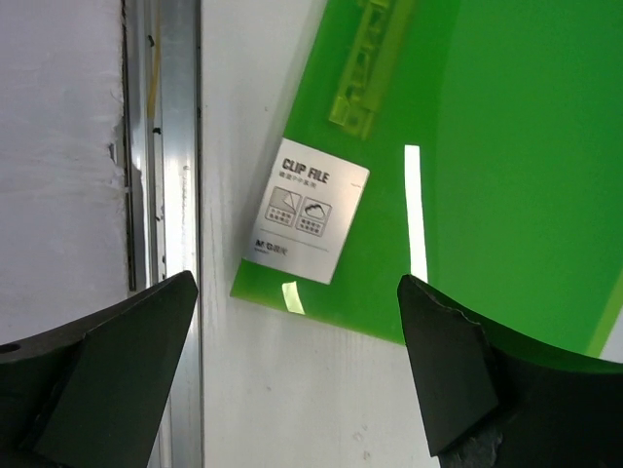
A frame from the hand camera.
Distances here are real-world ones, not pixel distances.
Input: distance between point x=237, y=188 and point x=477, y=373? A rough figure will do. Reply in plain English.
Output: Around 172 mm, point to point.
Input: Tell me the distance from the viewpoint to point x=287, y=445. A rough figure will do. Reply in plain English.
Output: Its depth is about 247 mm.
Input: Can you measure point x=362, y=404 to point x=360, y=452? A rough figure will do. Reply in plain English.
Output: About 35 mm, straight-line.
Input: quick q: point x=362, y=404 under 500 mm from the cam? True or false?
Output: True
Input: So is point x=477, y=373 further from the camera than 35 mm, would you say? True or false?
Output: True
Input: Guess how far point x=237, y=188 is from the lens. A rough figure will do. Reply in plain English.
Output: That's 222 mm.
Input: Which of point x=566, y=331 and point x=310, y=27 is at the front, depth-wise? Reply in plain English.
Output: Pretty sure it's point x=310, y=27.
